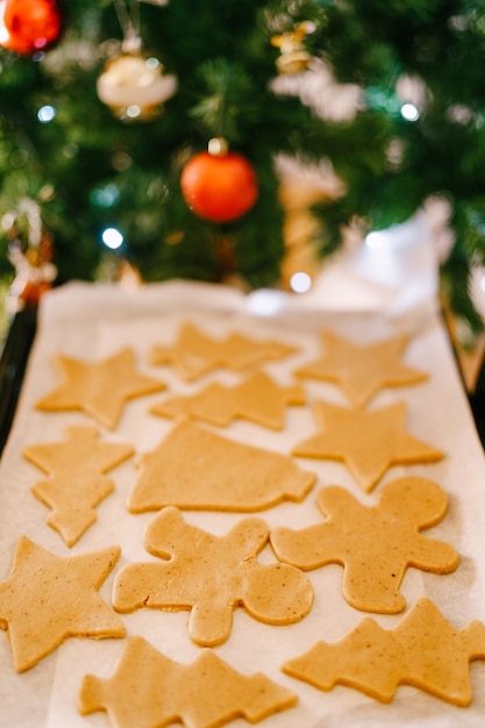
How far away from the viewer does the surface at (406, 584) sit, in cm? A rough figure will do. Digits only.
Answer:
82
